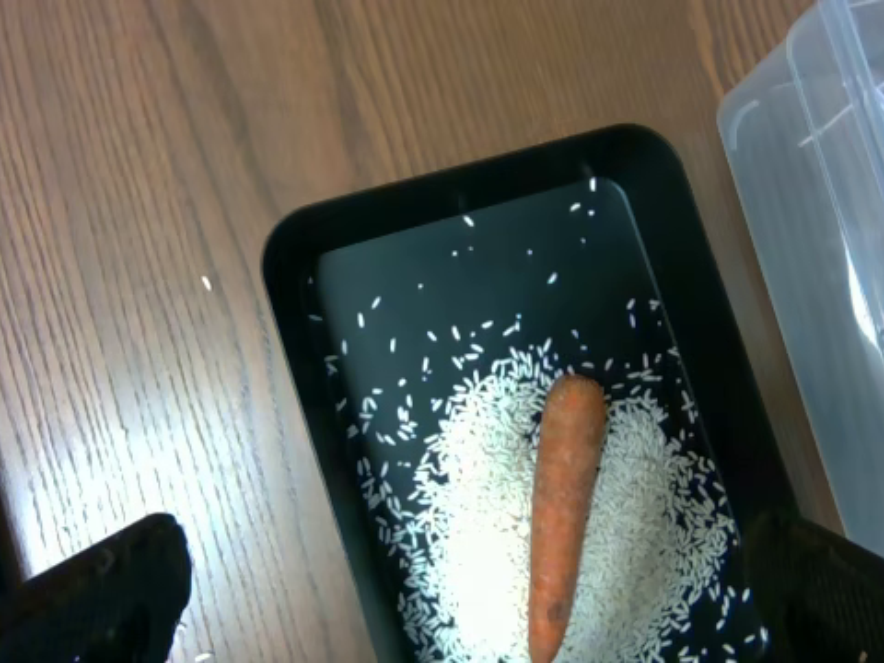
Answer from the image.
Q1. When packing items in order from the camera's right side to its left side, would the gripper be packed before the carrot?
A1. no

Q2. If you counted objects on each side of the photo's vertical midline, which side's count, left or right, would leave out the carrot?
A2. left

